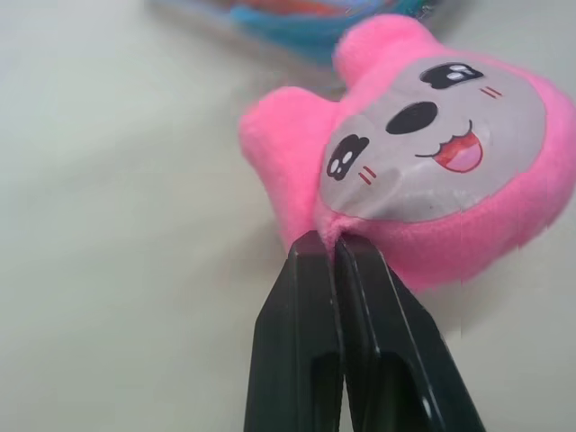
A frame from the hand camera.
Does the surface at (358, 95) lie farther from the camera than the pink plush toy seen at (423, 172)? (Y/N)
Y
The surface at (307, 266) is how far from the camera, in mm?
around 70mm
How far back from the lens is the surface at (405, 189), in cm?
around 8cm
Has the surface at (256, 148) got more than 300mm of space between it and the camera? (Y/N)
N
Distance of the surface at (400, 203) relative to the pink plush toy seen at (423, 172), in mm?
around 10mm
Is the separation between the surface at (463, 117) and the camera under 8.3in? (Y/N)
Y
